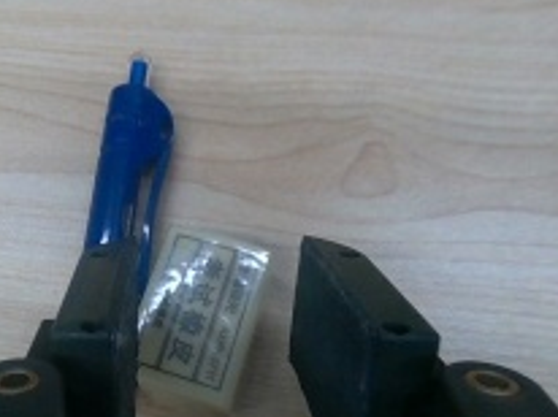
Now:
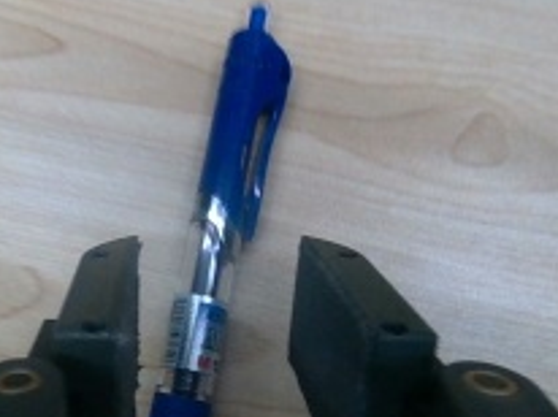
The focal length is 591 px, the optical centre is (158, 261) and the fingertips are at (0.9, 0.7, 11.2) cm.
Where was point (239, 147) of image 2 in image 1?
[124, 205]
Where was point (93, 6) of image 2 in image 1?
out of view
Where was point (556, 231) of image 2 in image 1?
[456, 256]
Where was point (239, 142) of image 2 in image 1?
[124, 199]
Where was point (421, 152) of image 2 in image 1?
[311, 189]
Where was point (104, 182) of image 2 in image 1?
out of view
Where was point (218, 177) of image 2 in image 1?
[104, 237]
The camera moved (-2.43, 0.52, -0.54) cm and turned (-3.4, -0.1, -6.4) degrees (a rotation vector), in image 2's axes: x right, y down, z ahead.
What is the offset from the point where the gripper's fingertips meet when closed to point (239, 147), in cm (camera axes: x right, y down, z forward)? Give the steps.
In image 1: (124, 205)
Lens distortion: small
Corrected for the turn = (124, 205) rotated by (3.4, 0.1, 6.4) degrees = (133, 166)
Disparity in x = 133 - 239 = -106 px
Pixels from centre = 133 - 158 = -25 px
Depth = (focal length * move right - pixels from centre * move ahead) / disparity = (591 * (-2.43) - (-25) * (-0.54)) / (-106) = (-1436.13 - 13.5) / (-106) = -1449.63 / (-106) = 13.7 cm
Right of the camera = (x - centre x) * depth / focal length = (239 - 158) * 13.7 / 591 = 1.9 cm
Down from the camera = (y - centre y) * depth / focal length = (147 - 261) * 13.7 / 591 = -2.6 cm
Offset = (right, down, depth) - fingertips = (1.9, -2.6, 13.7) - (0.9, 0.7, 11.2) = (1.0, -3.3, 2.5) cm
Between the fingers? no
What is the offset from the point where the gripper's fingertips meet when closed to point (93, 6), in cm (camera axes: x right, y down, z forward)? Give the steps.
In image 1: out of view, so can't triangulate
Estimated depth: about 15.5 cm
Right of the camera = (x - centre x) * depth / focal length = (93 - 158) * 15.5 / 591 = -1.7 cm
Down from the camera = (y - centre y) * depth / focal length = (6 - 261) * 15.5 / 591 = -6.7 cm
Offset = (right, down, depth) - fingertips = (-1.7, -6.7, 15.5) - (0.9, 0.7, 11.2) = (-2.6, -7.4, 4.3) cm
Between the fingers? no
